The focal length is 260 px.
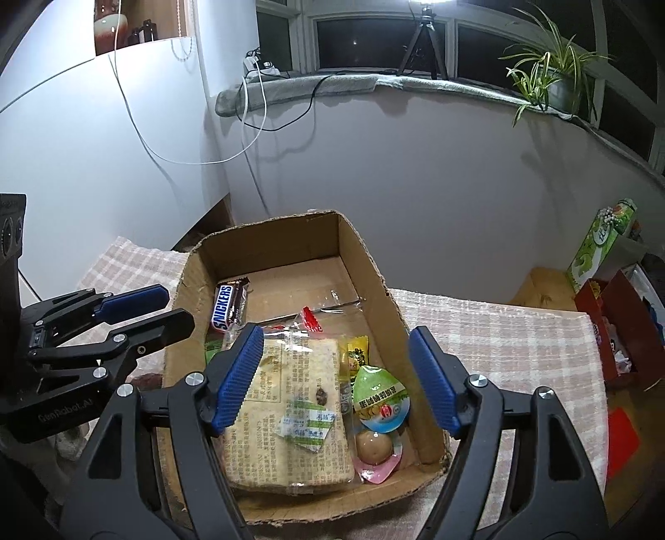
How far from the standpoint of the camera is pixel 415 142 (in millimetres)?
493

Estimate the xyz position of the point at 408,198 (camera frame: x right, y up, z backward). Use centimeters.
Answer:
(17.9, 15.4, -58.8)

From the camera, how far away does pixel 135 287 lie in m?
0.28

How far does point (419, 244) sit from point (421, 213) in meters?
0.10

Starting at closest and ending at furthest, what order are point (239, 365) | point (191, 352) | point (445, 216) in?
point (239, 365) → point (191, 352) → point (445, 216)

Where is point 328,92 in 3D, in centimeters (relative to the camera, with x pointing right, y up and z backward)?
(-1.3, 36.7, -46.5)

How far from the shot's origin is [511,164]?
440 millimetres

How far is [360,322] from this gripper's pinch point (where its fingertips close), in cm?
10.9

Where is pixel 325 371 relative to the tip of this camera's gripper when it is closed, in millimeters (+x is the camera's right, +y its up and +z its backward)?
(-7, -34, -26)

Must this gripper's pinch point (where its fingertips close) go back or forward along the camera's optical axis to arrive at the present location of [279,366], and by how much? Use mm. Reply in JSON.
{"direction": "forward", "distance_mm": 21}

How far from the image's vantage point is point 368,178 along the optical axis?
586 millimetres

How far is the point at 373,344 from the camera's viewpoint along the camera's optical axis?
217 millimetres

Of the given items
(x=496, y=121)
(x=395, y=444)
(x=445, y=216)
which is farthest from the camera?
(x=445, y=216)

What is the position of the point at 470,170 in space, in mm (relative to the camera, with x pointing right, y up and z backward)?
(305, 207, -489)

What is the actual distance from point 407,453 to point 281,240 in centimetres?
23.8

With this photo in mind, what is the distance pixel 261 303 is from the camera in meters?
0.25

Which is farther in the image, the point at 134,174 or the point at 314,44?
the point at 314,44

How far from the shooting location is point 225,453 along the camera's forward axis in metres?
0.11

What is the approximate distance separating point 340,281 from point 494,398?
0.705ft

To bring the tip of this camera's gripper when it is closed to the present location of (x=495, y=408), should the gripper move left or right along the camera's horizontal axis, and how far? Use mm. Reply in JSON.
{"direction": "right", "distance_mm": 47}

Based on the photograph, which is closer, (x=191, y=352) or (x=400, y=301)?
(x=191, y=352)

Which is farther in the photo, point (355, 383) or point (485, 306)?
point (485, 306)

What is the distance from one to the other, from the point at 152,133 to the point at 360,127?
0.47 metres

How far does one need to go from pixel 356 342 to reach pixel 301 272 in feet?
0.35

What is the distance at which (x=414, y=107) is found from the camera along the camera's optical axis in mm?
441

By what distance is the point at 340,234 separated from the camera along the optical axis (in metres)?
0.28

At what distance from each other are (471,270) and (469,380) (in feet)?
2.28
